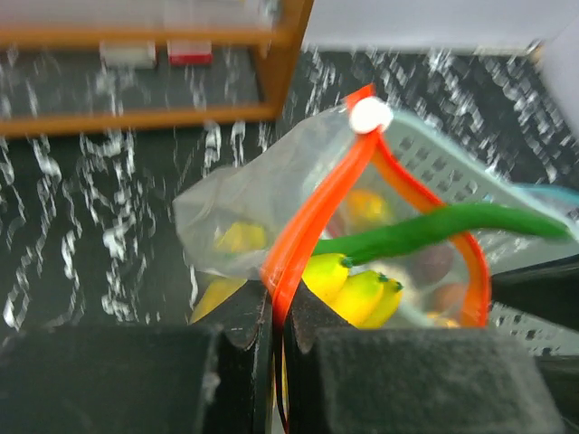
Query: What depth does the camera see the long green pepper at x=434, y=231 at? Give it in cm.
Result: 17.5
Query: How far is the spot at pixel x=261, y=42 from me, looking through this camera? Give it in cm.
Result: 41.5
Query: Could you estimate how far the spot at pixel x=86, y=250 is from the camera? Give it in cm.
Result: 42.7
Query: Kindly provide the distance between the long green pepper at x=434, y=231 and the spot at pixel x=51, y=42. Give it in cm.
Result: 39.9
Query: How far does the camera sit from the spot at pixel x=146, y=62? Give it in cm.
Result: 54.9
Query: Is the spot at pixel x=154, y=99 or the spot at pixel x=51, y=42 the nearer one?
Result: spot at pixel x=51, y=42
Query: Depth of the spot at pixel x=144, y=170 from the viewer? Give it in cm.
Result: 48.4
